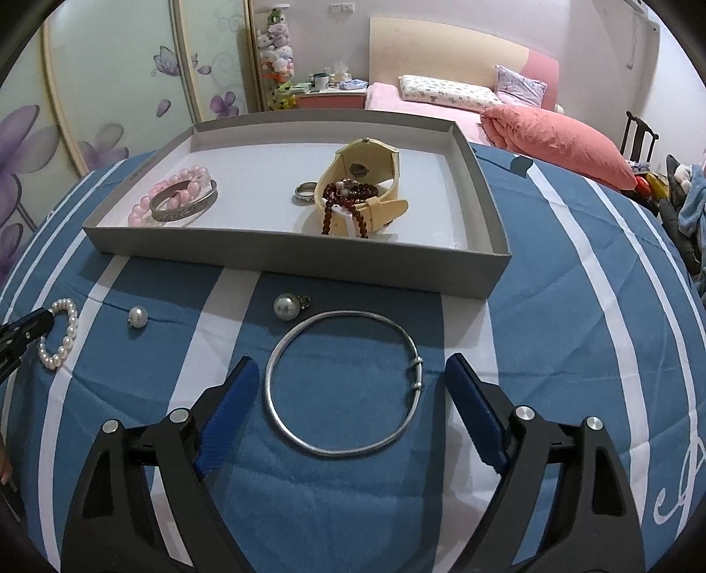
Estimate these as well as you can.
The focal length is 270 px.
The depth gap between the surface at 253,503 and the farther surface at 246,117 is 7.2 inches.
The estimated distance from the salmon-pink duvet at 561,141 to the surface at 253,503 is 47.7 inches.
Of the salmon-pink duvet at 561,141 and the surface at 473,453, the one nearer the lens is the surface at 473,453.
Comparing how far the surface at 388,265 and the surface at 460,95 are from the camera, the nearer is the surface at 388,265.
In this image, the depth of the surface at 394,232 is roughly 6.7 inches.
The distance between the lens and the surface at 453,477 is 3.4 inches.
